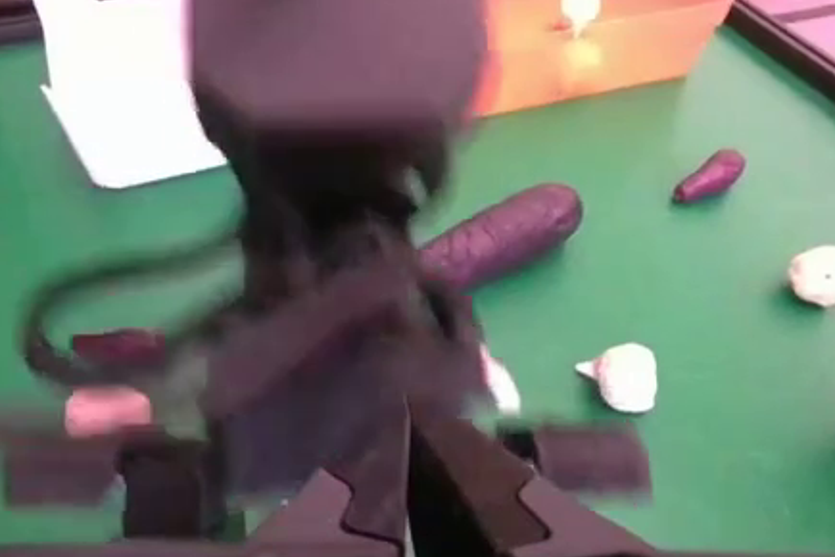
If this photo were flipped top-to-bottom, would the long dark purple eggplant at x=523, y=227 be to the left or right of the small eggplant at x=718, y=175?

left

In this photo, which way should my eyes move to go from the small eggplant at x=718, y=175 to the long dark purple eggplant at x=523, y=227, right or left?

left

